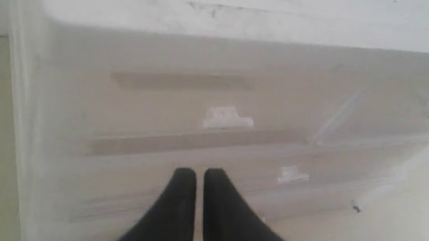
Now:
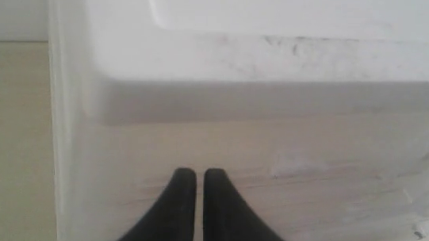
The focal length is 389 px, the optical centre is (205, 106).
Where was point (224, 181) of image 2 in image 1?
on the gripper
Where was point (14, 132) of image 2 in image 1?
out of view
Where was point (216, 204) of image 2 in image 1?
on the gripper
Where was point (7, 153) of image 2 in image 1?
out of view
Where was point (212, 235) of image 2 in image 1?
on the gripper
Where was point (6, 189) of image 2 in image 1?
out of view
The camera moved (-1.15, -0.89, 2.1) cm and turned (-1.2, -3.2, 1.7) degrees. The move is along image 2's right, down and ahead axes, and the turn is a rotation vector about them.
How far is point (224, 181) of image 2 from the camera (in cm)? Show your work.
Match in image 1: it moves with the camera, so can't triangulate
Depth ≈ 10.5 cm
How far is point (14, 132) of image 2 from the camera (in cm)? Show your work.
Match in image 1: out of view, so can't triangulate
Depth ≈ 33.5 cm
